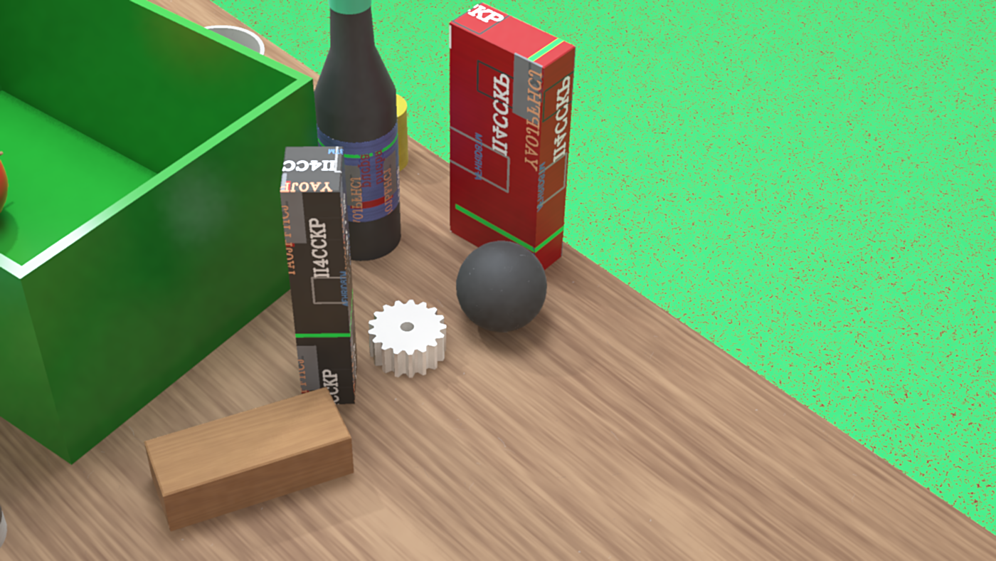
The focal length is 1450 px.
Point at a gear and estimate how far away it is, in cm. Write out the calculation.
Location: (407, 338)
Edges: (369, 339), (445, 339)
Size in the image = 445 - 369 = 76 px
Actual size ≈ 5.4 cm
Distance from the camera = focal length × actual size / size in the image = 1450 × 5.4 / 76 = 103.0 cm
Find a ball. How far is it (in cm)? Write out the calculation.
Location: (501, 286)
Edges: (501, 241), (501, 332)
Size in the image = 332 - 241 = 91 px
Actual size ≈ 6.5 cm
Distance from the camera = focal length × actual size / size in the image = 1450 × 6.5 / 91 = 103.6 cm
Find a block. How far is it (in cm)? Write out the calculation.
Location: (249, 458)
Edges: (155, 487), (345, 426)
Size in the image = √((345 - 155)² + (487 - 426)²) = 200 px
Actual size ≈ 12.7 cm
Distance from the camera = focal length × actual size / size in the image = 1450 × 12.7 / 200 = 92.1 cm
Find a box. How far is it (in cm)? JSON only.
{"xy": [509, 132], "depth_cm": 104.4}
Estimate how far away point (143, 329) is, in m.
0.976
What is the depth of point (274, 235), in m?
1.057
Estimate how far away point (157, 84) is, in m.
1.124
